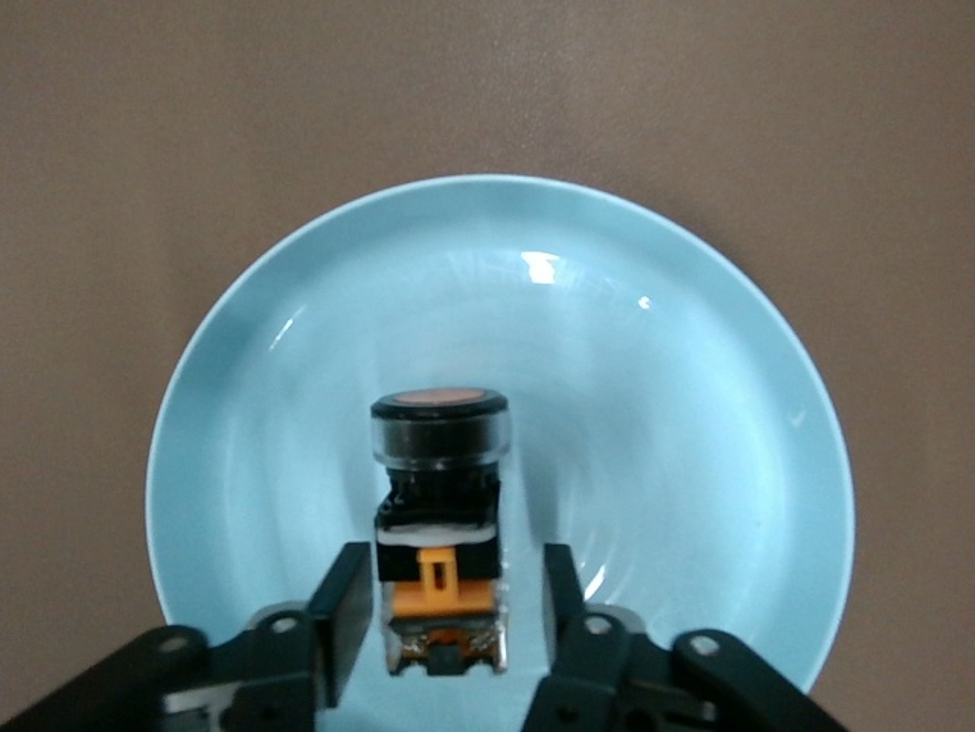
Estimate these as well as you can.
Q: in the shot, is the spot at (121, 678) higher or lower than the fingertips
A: Lower
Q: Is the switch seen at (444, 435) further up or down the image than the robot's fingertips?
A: Up
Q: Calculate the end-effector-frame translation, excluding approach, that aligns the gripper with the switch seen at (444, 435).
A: Left by 0.1 cm, then up by 5.0 cm
